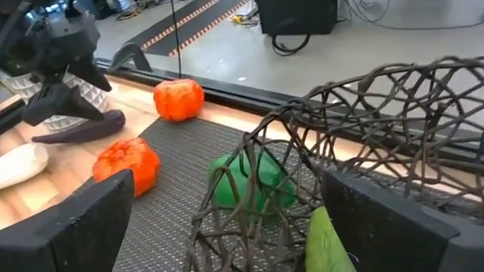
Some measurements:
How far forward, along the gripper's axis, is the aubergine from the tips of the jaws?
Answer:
About 13.2 in, forward only.
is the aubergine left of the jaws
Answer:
Yes.
